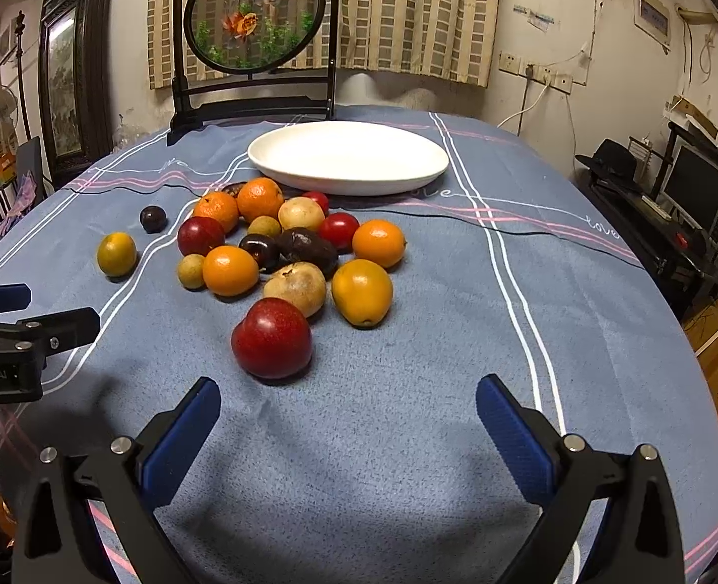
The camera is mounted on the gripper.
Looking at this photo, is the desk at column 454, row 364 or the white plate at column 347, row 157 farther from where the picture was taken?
the white plate
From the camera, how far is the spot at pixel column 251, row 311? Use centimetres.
about 14.7 centimetres
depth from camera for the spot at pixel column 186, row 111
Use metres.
about 0.530 metres
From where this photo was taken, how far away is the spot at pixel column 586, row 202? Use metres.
about 0.373 metres
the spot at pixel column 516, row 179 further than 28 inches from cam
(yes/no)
no
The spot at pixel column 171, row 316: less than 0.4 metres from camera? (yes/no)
yes
